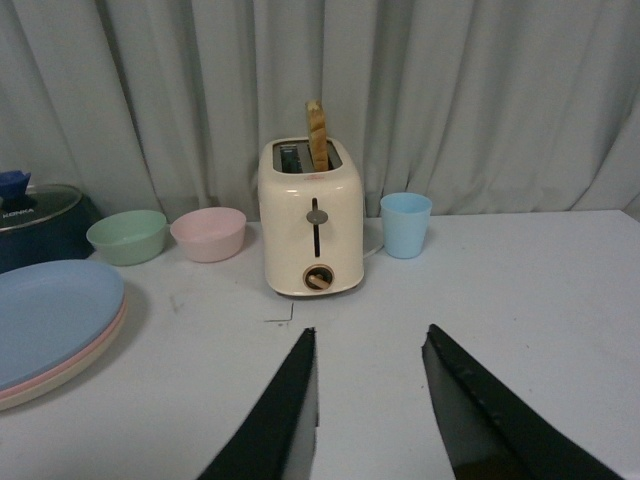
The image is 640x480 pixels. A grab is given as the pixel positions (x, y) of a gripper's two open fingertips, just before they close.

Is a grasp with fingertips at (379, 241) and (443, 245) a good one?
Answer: No

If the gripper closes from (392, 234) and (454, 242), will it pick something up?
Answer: No

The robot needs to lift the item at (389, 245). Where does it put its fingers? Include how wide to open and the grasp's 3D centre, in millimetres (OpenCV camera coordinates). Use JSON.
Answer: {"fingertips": [[374, 224], [433, 230]], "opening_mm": 86, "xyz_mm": [123, -26, 591]}

